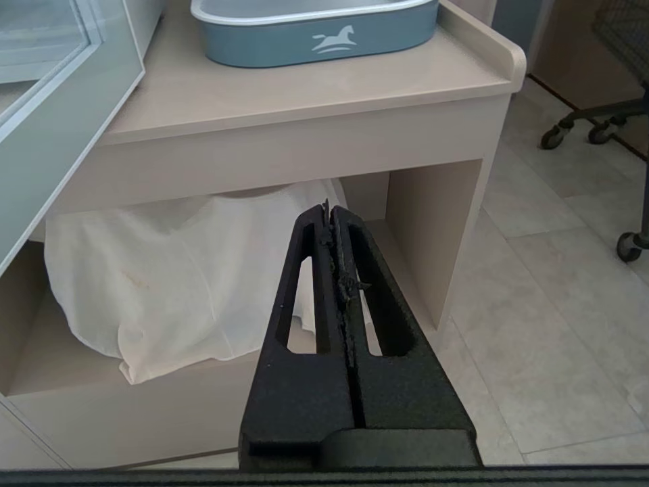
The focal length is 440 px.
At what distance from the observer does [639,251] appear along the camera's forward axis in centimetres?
144.7

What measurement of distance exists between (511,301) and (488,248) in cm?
22.0

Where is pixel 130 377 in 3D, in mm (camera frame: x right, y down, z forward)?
(-349, 240, 764)

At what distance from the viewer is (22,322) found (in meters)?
0.829

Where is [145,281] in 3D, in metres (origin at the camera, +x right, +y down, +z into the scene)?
(-0.307, 0.065, 0.730)

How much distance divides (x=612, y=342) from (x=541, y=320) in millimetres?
190

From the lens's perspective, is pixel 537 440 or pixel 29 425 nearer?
pixel 29 425

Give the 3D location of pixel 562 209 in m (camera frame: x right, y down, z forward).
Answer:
(0.876, -0.127, 1.688)

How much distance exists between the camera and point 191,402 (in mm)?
869

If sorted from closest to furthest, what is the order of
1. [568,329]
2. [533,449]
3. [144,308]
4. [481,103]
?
[481,103], [144,308], [533,449], [568,329]

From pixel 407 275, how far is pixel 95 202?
25.06 inches

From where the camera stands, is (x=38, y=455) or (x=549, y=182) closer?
(x=38, y=455)

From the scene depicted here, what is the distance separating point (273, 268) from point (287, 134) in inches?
11.80

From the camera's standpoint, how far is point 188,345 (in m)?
0.786

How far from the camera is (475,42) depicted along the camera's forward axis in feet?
1.856

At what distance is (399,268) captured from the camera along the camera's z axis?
3.151 feet

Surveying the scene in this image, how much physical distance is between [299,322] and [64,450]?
2.007ft

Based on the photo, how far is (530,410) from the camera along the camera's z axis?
1.158 metres

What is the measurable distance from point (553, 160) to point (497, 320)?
0.917 meters

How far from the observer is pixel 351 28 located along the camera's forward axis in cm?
55.7

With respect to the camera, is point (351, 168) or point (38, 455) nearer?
point (351, 168)

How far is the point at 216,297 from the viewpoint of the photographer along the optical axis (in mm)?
755

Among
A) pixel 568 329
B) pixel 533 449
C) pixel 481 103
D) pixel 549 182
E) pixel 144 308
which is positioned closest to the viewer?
pixel 481 103
